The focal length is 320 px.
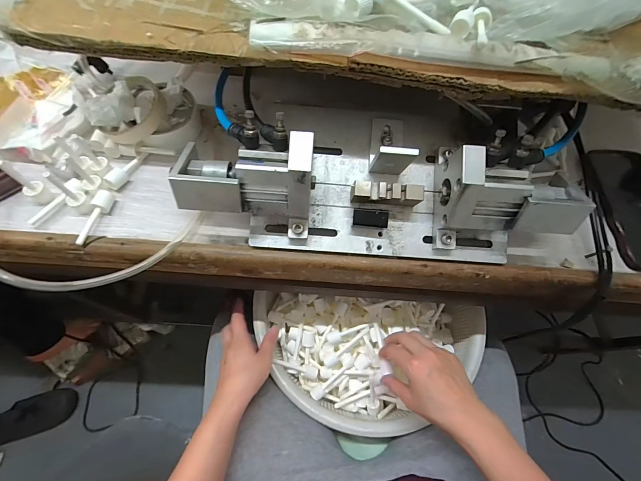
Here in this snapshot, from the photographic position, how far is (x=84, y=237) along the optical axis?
339 mm

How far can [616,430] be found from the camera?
997mm

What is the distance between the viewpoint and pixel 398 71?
0.271 metres

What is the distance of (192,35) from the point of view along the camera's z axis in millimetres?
277

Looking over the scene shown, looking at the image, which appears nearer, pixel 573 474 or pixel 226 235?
pixel 226 235

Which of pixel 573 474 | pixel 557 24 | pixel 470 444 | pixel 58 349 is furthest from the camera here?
pixel 573 474

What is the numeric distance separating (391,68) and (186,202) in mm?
217

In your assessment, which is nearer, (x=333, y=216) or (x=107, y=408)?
(x=333, y=216)

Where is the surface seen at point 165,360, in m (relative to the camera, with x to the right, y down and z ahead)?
(-0.465, 0.359, 0.964)

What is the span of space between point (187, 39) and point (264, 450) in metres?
0.437

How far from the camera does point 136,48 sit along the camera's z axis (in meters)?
0.274

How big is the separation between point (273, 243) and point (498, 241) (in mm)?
248

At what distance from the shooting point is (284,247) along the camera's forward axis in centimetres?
34.6

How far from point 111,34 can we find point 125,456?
0.695 meters

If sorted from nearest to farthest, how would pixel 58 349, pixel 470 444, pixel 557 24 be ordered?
pixel 557 24 < pixel 470 444 < pixel 58 349

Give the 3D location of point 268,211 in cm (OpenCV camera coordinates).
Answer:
(-5.0, -2.9, 31.2)

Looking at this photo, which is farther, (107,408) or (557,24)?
(107,408)

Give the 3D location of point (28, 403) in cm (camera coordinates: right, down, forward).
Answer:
(-75.8, 42.5, 83.5)

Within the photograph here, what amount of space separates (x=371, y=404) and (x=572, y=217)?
35.4cm

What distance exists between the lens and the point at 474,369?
0.490 m

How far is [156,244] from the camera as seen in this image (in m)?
0.352

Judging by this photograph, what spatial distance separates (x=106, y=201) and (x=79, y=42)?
0.156 metres

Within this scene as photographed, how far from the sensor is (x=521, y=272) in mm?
353
